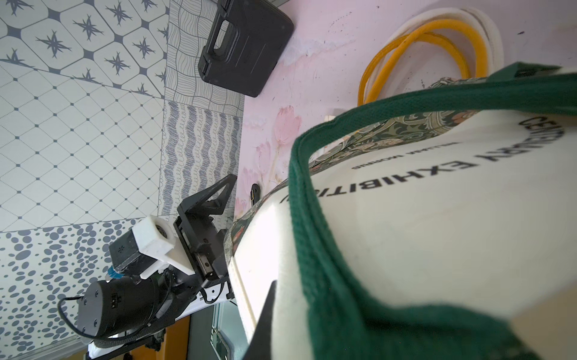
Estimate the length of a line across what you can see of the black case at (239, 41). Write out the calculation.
Physical size ≈ 19.0 cm
Edge pixels: (210, 32), (280, 55)
Size in pixels = √((280 - 210)² + (55 - 32)²) = 74 px
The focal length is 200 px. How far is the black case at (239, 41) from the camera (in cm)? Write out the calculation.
Depth = focal length × physical size / size in pixels = 200 × 19.0 / 74 = 51.4 cm
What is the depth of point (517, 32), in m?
0.262
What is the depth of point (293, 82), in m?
0.568
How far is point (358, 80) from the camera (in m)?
0.425
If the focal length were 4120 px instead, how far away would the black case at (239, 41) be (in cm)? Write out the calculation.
Depth = focal length × physical size / size in pixels = 4120 × 19.0 / 74 = 1057.8 cm
